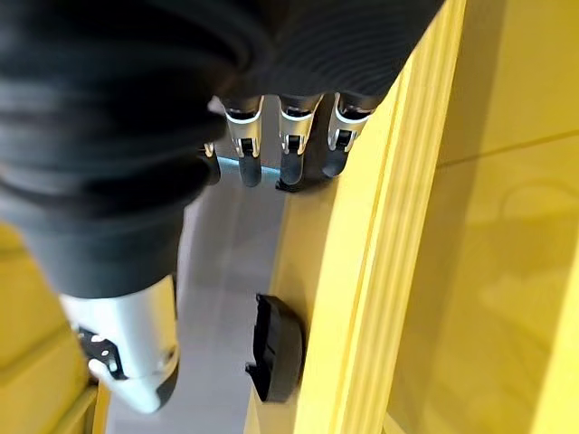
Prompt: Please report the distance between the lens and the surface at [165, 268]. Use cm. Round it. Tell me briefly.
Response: The camera is separated from the surface at [165, 268] by 7 cm.

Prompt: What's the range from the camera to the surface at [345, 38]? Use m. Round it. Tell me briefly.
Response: The surface at [345, 38] is at a depth of 0.07 m.

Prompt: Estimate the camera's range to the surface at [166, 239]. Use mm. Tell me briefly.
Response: Looking through the camera, the surface at [166, 239] is about 68 mm away.

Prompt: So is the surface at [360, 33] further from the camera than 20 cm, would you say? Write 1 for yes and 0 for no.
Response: 0

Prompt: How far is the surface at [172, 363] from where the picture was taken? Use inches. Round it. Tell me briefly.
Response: In this image, the depth of the surface at [172, 363] is roughly 4 in.

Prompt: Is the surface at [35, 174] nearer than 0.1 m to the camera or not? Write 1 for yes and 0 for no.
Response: 1

